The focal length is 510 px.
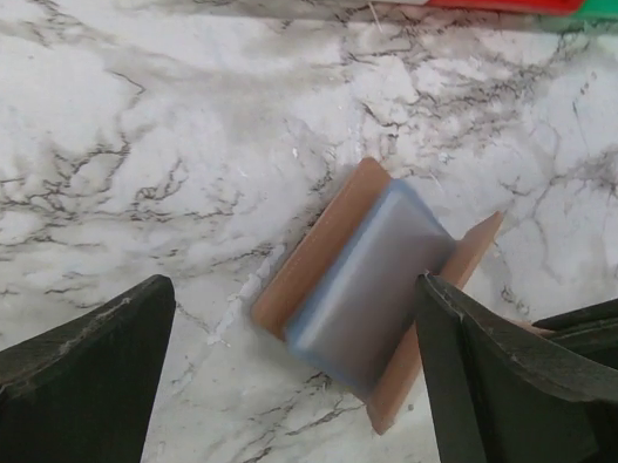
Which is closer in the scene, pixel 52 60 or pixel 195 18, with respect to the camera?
pixel 52 60

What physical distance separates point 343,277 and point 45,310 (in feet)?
0.417

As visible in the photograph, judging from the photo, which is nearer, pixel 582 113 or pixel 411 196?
pixel 411 196

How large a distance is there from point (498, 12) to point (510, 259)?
0.164 m

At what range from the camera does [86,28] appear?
0.721 ft

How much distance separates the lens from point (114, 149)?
224mm

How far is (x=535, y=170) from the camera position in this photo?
1.125ft

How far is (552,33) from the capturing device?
35.3cm

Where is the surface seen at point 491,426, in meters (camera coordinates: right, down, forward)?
(0.032, 0.034, 0.088)

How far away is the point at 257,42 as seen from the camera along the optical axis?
255mm

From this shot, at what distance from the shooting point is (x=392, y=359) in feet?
0.787

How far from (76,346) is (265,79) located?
0.192 m

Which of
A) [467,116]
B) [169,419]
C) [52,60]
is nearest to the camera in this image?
[52,60]

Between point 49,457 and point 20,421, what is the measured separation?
0.040ft

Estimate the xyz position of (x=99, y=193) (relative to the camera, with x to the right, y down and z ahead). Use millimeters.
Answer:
(-91, -16, 222)

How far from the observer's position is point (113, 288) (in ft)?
0.735

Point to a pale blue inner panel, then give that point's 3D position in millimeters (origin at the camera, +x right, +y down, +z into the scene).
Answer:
[371,288], at (29, 27, 238)

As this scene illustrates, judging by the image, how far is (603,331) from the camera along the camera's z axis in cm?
15.7
